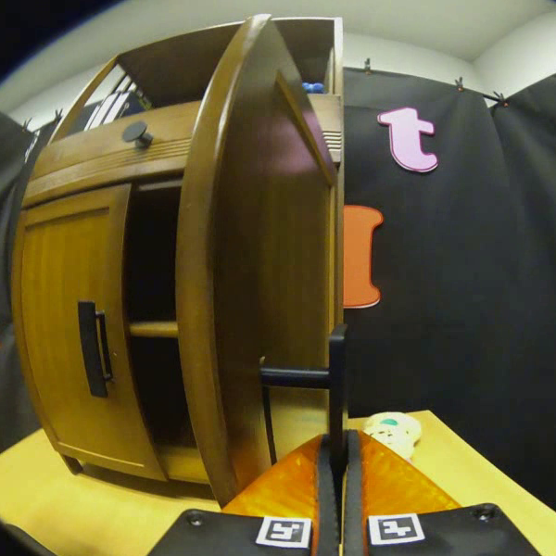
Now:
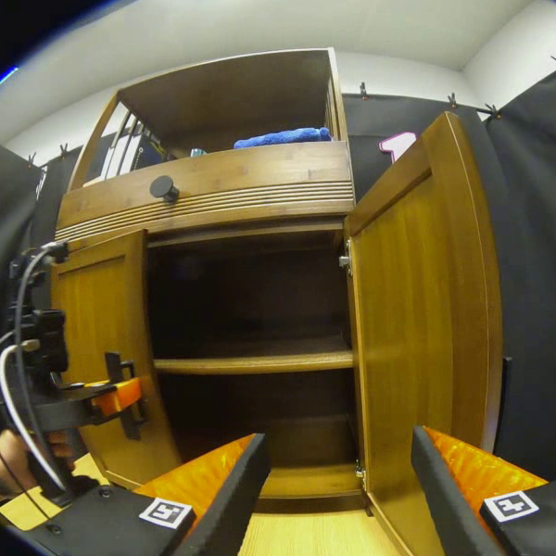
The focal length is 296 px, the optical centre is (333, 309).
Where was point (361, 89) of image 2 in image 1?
[366, 64]
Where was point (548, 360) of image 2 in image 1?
[536, 353]
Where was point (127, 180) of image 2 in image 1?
[103, 129]
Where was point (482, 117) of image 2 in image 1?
[488, 103]
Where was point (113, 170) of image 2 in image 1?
[95, 125]
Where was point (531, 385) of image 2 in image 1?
[517, 380]
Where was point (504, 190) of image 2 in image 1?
[504, 175]
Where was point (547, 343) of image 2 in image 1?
[537, 336]
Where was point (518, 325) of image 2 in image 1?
[508, 315]
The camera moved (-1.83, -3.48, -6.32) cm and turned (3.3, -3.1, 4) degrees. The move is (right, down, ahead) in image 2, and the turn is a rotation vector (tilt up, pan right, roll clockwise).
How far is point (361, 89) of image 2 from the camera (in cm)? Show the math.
Match in image 1: (366, 64)
Lens distortion: too large to triangulate
Depth by eye ~ 94.2 cm
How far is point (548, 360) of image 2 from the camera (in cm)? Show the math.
Match in image 1: (536, 353)
Lens distortion: too large to triangulate
Depth by eye ~ 81.1 cm
